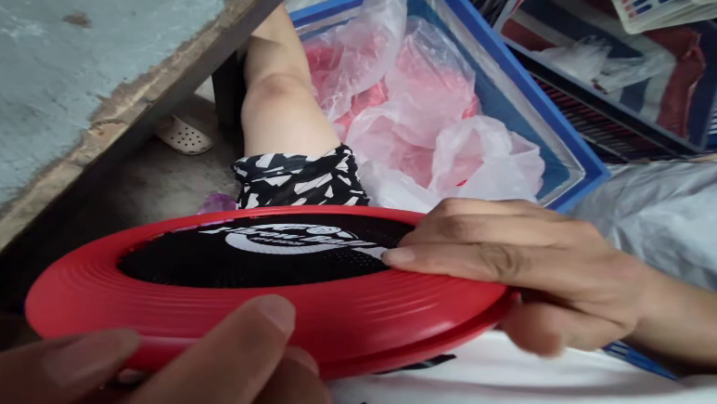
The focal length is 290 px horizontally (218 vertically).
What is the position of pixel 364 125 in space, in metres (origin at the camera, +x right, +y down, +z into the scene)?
(0.009, -0.181, 0.524)

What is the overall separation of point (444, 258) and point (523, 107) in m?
0.891

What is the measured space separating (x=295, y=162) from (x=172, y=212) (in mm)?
645

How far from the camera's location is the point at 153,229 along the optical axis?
25.0 cm

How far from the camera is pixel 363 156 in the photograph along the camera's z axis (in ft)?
1.803

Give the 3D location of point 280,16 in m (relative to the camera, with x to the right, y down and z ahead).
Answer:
(-0.140, -0.444, 0.487)

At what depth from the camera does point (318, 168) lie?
0.391 m

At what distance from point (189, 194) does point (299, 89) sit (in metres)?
0.624

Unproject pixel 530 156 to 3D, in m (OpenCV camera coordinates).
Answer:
(0.325, -0.118, 0.633)

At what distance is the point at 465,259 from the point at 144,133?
31.2cm

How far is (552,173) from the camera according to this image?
3.251 ft

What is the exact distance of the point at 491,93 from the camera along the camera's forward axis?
0.882 meters

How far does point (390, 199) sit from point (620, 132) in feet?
3.423

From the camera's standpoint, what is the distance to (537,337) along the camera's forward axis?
0.117 meters

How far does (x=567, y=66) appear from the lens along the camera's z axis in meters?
1.143

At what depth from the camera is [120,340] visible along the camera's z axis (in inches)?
4.16

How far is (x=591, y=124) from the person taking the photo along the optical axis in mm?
1048

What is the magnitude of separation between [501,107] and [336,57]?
0.555 meters
